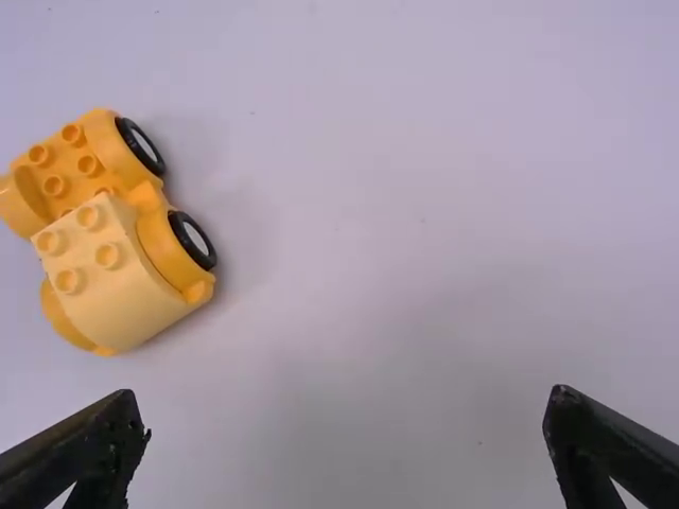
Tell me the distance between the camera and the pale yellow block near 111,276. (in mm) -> 141 millimeters
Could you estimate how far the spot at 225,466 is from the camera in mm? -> 165 millimeters
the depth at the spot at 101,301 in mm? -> 141 millimeters
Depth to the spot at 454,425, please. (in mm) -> 159 millimeters
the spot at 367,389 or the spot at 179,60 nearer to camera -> the spot at 367,389
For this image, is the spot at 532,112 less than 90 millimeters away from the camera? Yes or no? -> no
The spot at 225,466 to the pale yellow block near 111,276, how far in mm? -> 87 millimeters
